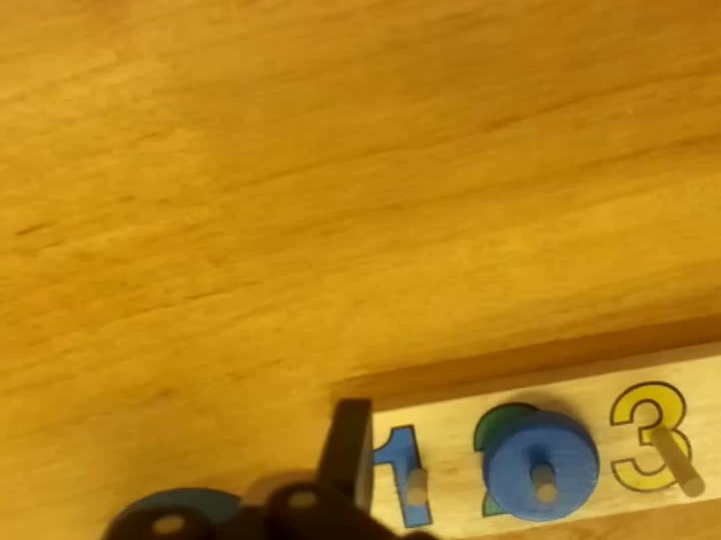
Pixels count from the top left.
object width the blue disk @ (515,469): 3.9 cm
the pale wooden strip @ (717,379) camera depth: 23.9 cm
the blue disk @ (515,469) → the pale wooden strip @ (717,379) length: 7.2 cm
